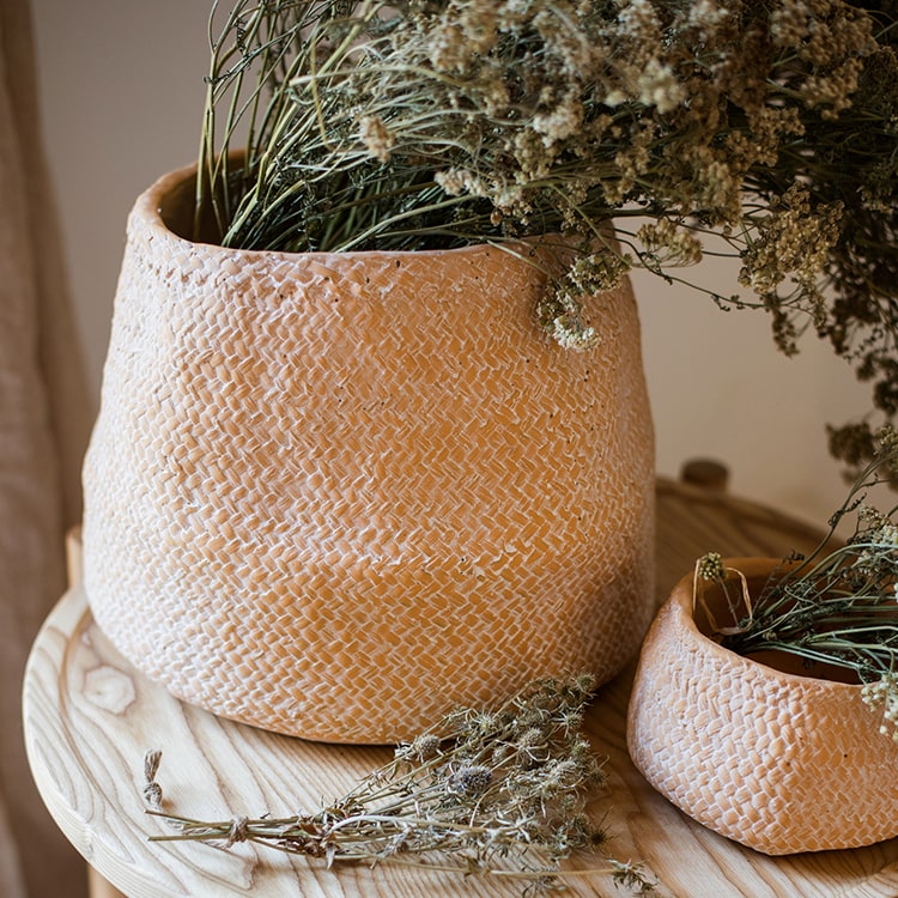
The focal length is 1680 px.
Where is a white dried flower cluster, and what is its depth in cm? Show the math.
Pixel: (792, 243)
Opposite edges: (752, 289), (833, 202)
Size in the image = sqrt((833 - 752)**2 + (289 - 202)**2) = 119 px
Physical size ~ 5.1 cm
Distance = focal length * physical size / size in the image = 1680 * 5.1 / 119 = 72.0 cm
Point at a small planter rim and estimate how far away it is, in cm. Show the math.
Pixel: (702, 639)
Opposite edges: (678, 582), (848, 695)
Size in the image = sqrt((848 - 678)**2 + (695 - 582)**2) = 204 px
Physical size ~ 9.3 cm
Distance = focal length * physical size / size in the image = 1680 * 9.3 / 204 = 76.6 cm
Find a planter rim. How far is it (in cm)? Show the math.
Pixel: (186, 177)
Opposite edges: (132, 213), (523, 260)
Size in the image = sqrt((523 - 132)**2 + (260 - 213)**2) = 394 px
Physical size ~ 19.2 cm
Distance = focal length * physical size / size in the image = 1680 * 19.2 / 394 = 81.9 cm
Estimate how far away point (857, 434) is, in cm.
87.5
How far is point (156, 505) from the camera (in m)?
0.79
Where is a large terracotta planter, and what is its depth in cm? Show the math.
Pixel: (362, 483)
Opposite edges: (98, 420), (649, 550)
Size in the image = sqrt((649 - 98)**2 + (550 - 420)**2) = 566 px
Physical size ~ 25.8 cm
Distance = focal length * physical size / size in the image = 1680 * 25.8 / 566 = 76.6 cm
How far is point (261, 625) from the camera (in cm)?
77.8
